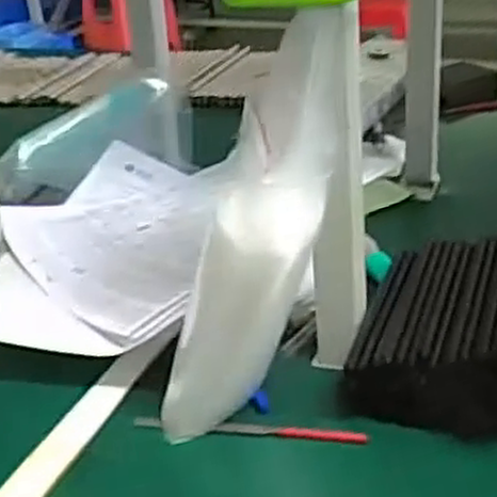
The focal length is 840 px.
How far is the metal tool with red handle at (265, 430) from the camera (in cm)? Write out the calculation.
Opposite edges: (134, 420), (370, 439)
Physical span ≈ 15.7 cm
Span in the image = √((370 - 134)² + (439 - 420)²) = 237 px
Distance from the camera = focal length × physical span / span in the image = 840 × 15.7 / 237 = 55.6 cm
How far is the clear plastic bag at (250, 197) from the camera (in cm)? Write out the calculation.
Opposite edges: (297, 12), (215, 426)
Physical span ≈ 26.7 cm
Span in the image = √((297 - 215)² + (426 - 12)²) = 422 px
Distance from the camera = focal length × physical span / span in the image = 840 × 26.7 / 422 = 53.1 cm
